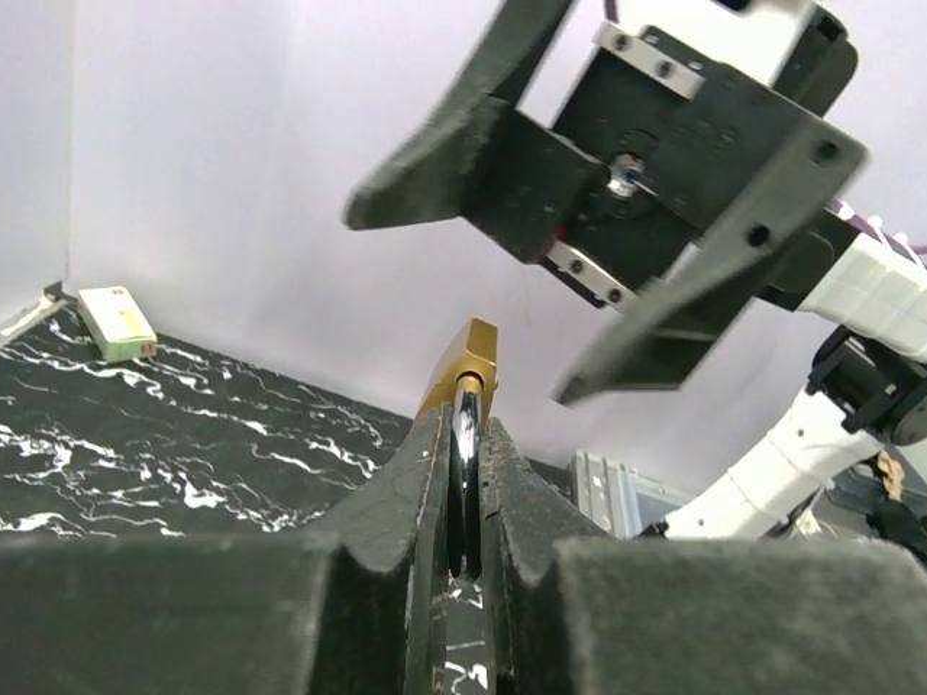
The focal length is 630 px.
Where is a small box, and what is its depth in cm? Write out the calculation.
Position in the image: (116, 322)
Edge pixels: (93, 336), (140, 310)
Size in pixels = √((140 − 93)² + (336 − 310)²) = 54 px
Actual size ≈ 6.2 cm
Distance = focal length × actual size ÷ size in pixels = 630 × 6.2 ÷ 54 = 72.3 cm
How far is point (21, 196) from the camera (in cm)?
70.5
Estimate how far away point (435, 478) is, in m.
0.106
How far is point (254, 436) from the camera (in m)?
0.729
